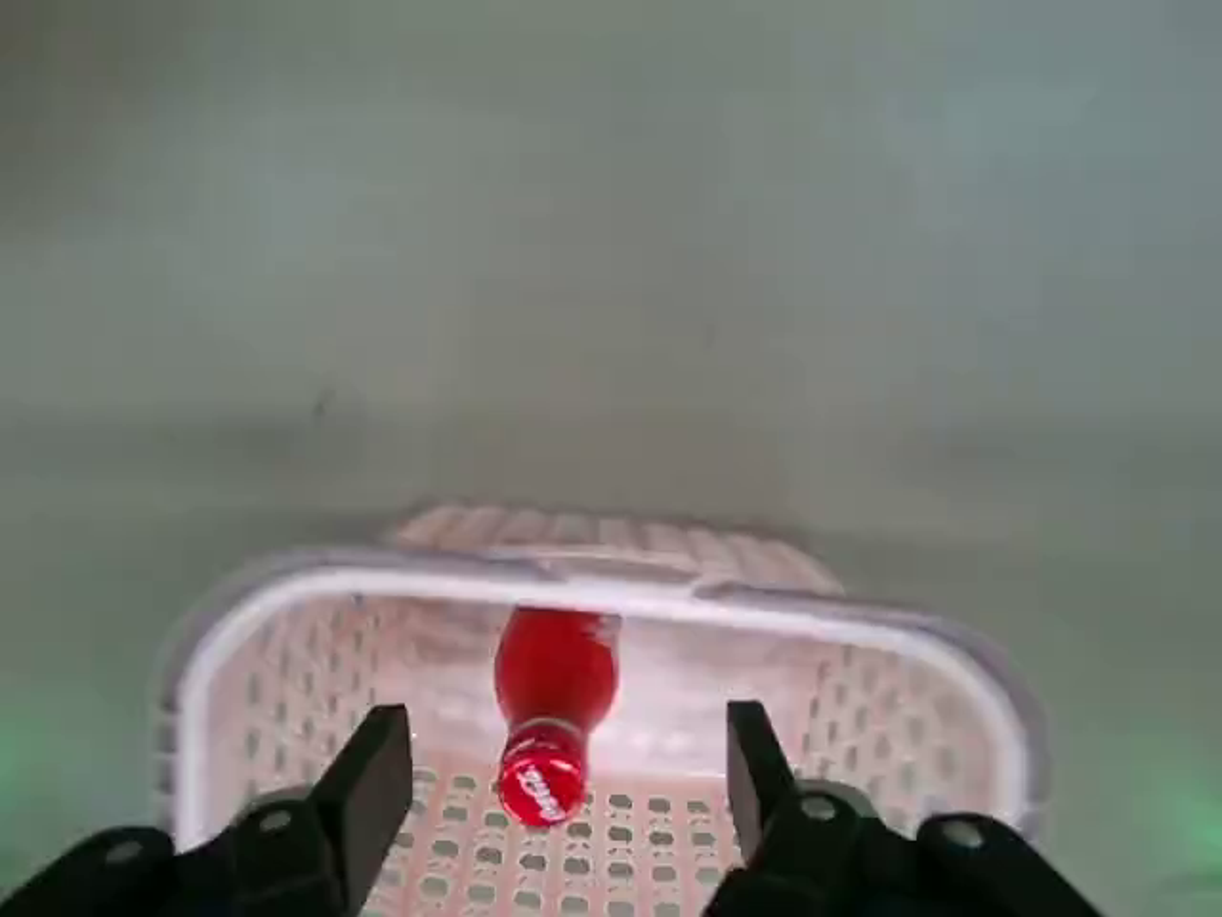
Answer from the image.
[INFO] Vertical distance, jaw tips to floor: 25 cm
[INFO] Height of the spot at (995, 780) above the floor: 17 cm
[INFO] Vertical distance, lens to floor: 39 cm
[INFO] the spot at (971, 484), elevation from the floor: 0 cm
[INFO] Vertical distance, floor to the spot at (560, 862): 6 cm
